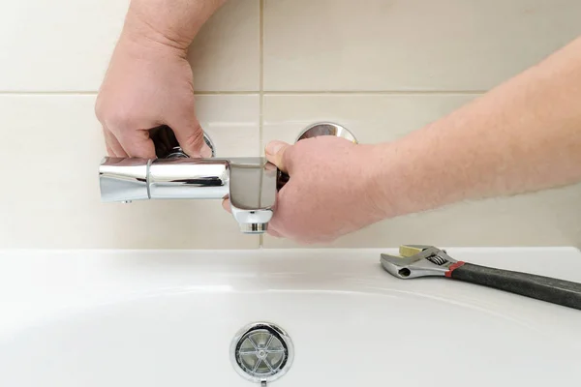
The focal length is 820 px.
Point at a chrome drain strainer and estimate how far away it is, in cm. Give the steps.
Location: (261, 352)
Endpoints: (230, 351), (292, 353)
Size in the image = sqrt((292 - 230)^2 + (353 - 351)^2) = 62 px
Physical size: about 6.4 cm
Distance from the camera = focal length * physical size / size in the image = 820 * 6.4 / 62 = 84.6 cm
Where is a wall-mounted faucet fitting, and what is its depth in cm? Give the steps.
Location: (201, 177)
Endpoints: (99, 179), (354, 140)
Size in the image = sqrt((354 - 99)^2 + (179 - 140)^2) = 258 px
Physical size: about 24.8 cm
Distance from the camera = focal length * physical size / size in the image = 820 * 24.8 / 258 = 78.8 cm
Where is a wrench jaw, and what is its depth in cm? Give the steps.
Location: (417, 262)
Endpoints: (382, 263), (456, 261)
Size in the image = sqrt((456 - 382)^2 + (263 - 261)^2) = 74 px
Physical size: about 8.0 cm
Distance from the camera = focal length * physical size / size in the image = 820 * 8.0 / 74 = 88.6 cm
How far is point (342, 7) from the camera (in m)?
0.869
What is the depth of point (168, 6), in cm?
80.8
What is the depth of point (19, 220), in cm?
92.4
